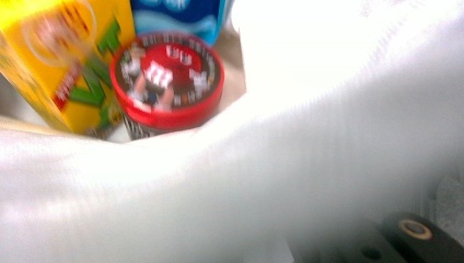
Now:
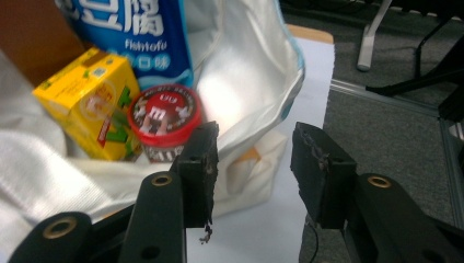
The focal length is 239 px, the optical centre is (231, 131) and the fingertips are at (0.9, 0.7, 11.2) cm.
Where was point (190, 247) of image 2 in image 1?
out of view
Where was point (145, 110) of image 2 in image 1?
[139, 65]
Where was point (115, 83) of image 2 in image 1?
[96, 9]
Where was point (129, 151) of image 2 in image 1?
[104, 121]
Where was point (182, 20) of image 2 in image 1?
out of view
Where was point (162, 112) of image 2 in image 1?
[167, 74]
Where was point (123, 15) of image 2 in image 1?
out of view
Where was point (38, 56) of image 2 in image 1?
out of view
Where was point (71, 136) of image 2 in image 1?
[12, 82]
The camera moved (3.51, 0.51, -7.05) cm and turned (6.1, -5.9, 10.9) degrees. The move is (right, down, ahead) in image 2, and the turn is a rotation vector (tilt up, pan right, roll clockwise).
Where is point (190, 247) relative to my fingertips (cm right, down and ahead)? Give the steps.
In image 1: out of view, so can't triangulate
Depth ≈ 21.4 cm
Right of the camera = (x - centre x) × depth / focal length = (190 - 231) × 21.4 / 239 = -3.7 cm
Down from the camera = (y - centre y) × depth / focal length = (247 - 131) × 21.4 / 239 = 10.4 cm
From the fingertips = (right, down, depth) - fingertips = (-3.7, 10.4, 21.4) - (0.9, 0.7, 11.2) = (-4.6, 9.7, 10.2) cm
Would closing now pinch that exact spot? no
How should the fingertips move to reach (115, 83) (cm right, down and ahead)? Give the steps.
In image 1: (96, 9)
Lens distortion: small
With the camera's turn undone = (96, 9) rotated by (-6.1, 5.9, -10.9) degrees = (115, 67)
Shift in y = 67 - 83 = -16 px
Pixels from centre = 67 - 131 = -64 px
Depth = (focal length × move down - pixels from centre × move ahead) / shift = (239 × 0.51 - (-64) × (-7.05)) / (-16) = (121.89 - 451.2) / (-16) = -329.31 / (-16) = 20.6 cm
Right of the camera = (x - centre x) × depth / focal length = (115 - 231) × 20.6 / 239 = -10.0 cm
Down from the camera = (y - centre y) × depth / focal length = (83 - 131) × 20.6 / 239 = -4.1 cm
From the fingertips = (right, down, depth) - fingertips = (-10.0, -4.1, 20.6) - (0.9, 0.7, 11.2) = (-10.9, -4.8, 9.4) cm
Would closing now pinch that exact spot? no
